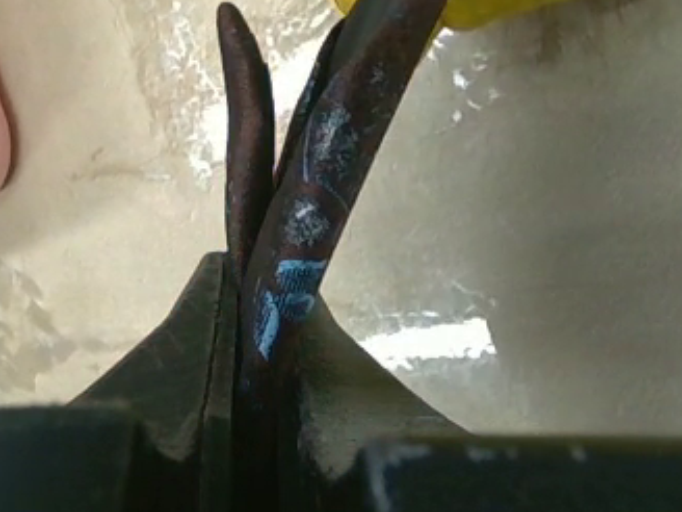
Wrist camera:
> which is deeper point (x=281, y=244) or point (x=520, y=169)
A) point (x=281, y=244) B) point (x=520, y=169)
B)
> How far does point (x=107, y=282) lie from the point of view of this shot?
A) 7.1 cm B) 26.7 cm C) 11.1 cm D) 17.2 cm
B)
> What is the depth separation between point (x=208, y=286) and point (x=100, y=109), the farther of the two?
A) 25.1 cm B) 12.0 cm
B)
